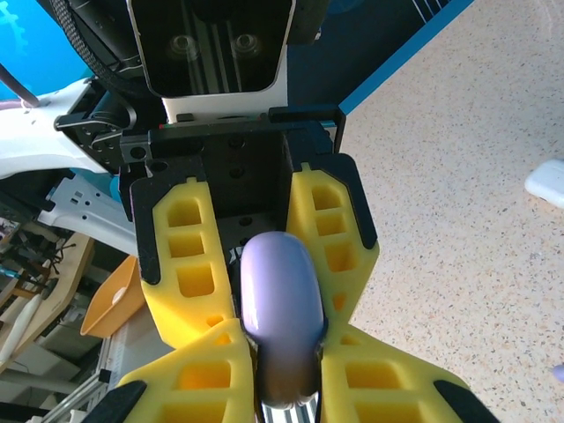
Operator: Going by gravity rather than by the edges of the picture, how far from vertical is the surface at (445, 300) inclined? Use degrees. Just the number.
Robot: 90
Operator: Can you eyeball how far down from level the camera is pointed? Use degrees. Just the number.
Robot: 33
